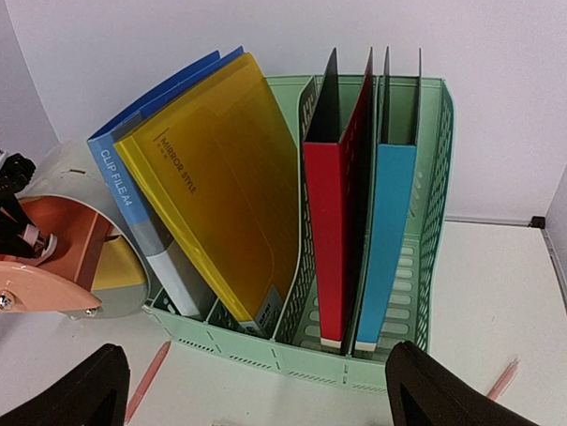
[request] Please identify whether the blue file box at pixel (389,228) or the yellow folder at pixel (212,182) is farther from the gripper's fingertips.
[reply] the yellow folder
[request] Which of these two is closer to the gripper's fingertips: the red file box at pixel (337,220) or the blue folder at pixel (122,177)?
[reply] the red file box
